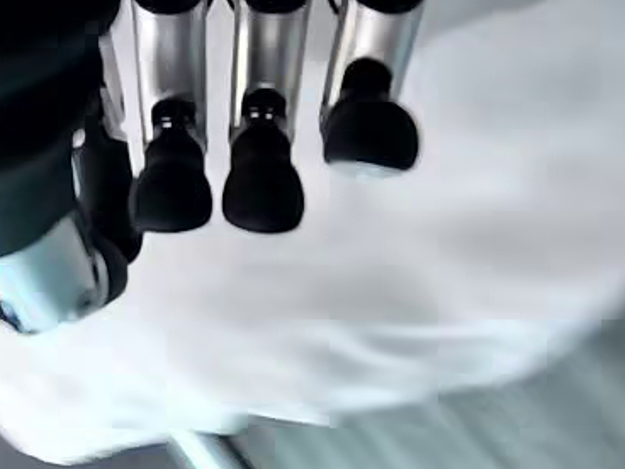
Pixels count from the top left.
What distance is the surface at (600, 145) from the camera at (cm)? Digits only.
21.2

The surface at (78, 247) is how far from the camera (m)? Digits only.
0.090

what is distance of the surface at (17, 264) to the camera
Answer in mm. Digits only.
81

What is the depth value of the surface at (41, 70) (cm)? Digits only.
5.8

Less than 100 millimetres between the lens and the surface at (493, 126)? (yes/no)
no

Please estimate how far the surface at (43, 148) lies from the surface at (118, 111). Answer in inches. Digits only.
2.6

